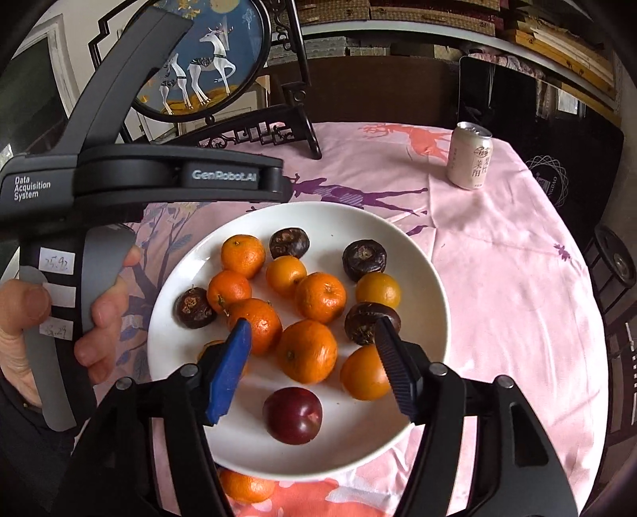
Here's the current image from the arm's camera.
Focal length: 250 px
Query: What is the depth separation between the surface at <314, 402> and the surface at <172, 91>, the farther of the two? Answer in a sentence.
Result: From the camera, the surface at <172, 91> is more distant than the surface at <314, 402> by 18.7 cm.
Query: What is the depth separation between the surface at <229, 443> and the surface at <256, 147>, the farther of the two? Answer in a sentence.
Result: From the camera, the surface at <256, 147> is more distant than the surface at <229, 443> by 34.5 cm.
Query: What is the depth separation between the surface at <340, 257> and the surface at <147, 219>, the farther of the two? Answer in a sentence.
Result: From the camera, the surface at <147, 219> is more distant than the surface at <340, 257> by 13.8 cm.
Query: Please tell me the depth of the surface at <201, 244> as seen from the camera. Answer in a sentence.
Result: The estimated depth of the surface at <201, 244> from the camera is 24.5 cm.
